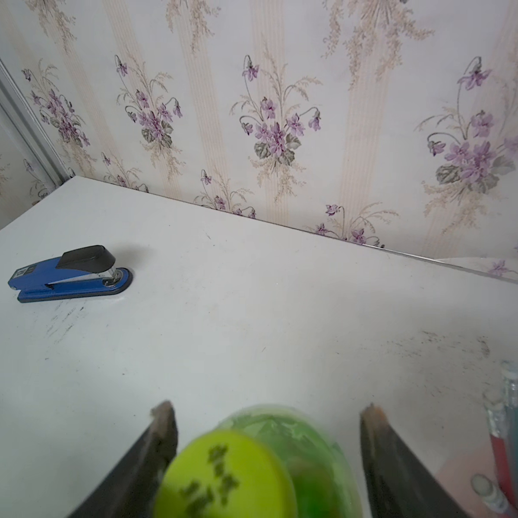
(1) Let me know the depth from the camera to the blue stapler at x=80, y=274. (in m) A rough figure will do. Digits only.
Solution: 0.37
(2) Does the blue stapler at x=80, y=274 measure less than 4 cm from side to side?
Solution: No
